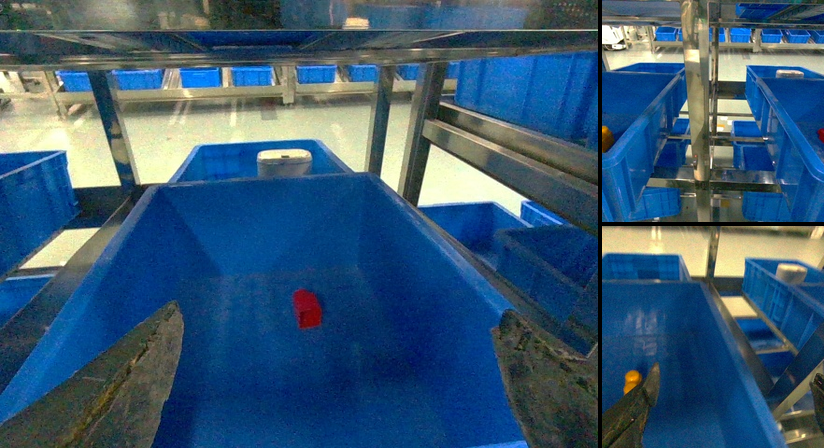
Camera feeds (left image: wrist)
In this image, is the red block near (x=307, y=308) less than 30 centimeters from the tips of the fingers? No
